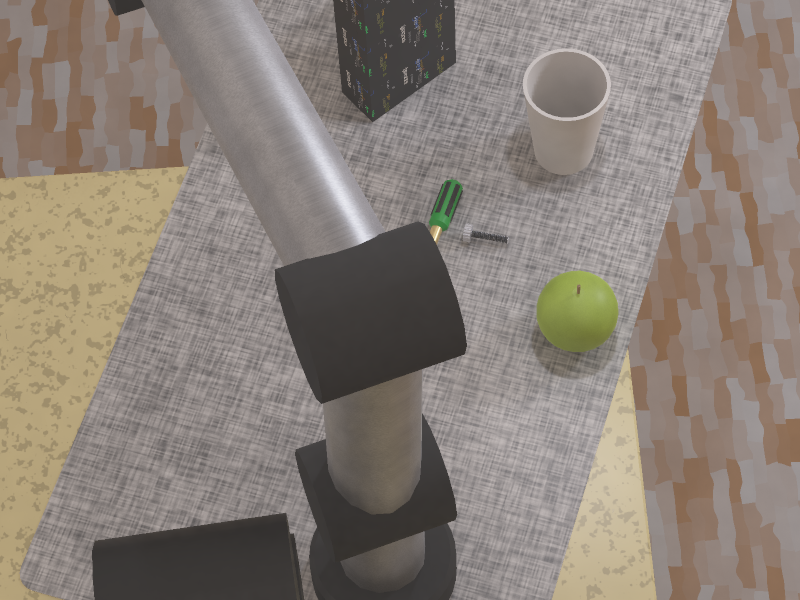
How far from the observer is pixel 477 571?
1753mm

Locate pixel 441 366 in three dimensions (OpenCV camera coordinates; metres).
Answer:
(0.032, 0.051, 1.838)

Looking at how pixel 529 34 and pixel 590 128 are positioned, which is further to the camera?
pixel 529 34

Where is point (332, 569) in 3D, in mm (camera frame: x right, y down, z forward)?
(-48, 192, 1720)

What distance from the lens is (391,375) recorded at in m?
1.359

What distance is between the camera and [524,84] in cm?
185.3

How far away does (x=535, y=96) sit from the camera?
188.9 cm

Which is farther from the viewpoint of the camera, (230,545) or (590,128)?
(590,128)

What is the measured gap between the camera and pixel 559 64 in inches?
73.94

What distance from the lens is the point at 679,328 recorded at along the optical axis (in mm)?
2540

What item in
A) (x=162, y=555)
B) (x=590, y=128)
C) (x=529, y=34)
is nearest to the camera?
(x=162, y=555)

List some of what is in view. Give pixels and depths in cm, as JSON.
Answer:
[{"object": "cup", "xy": [565, 97], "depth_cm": 191.0}]

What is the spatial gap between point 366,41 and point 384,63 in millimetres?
47

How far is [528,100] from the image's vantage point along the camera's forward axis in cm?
184.5

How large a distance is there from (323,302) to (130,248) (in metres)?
0.597

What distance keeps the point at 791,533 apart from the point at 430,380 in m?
0.716

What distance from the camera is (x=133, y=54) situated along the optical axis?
8.989 feet

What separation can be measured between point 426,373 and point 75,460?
0.895 feet
